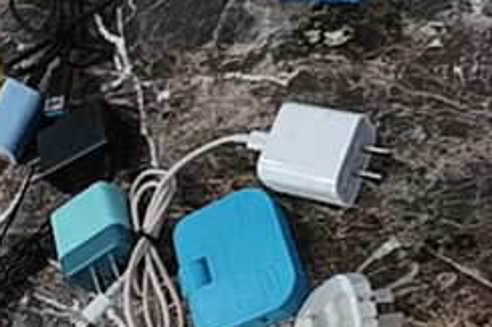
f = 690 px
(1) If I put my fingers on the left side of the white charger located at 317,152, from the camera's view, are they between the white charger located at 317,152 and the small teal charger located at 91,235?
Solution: yes
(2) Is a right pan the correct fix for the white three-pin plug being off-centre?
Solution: yes
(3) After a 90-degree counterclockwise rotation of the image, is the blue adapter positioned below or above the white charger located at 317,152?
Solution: below
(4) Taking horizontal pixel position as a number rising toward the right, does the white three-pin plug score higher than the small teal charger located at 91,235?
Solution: yes
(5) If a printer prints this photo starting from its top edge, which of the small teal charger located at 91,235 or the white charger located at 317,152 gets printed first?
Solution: the white charger
